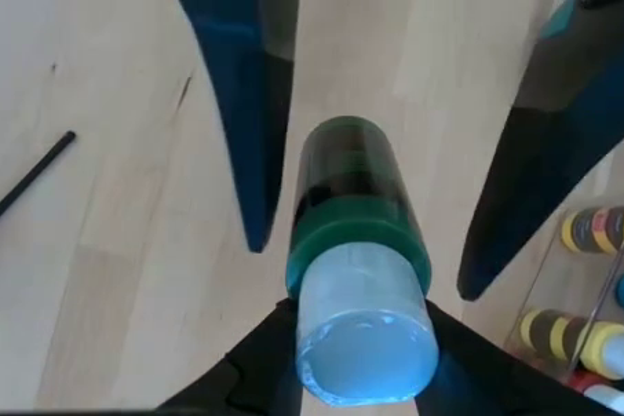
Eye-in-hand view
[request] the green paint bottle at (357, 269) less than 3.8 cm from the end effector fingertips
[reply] Yes
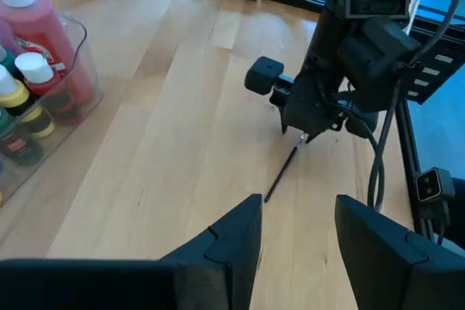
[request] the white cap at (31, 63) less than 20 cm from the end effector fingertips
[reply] No
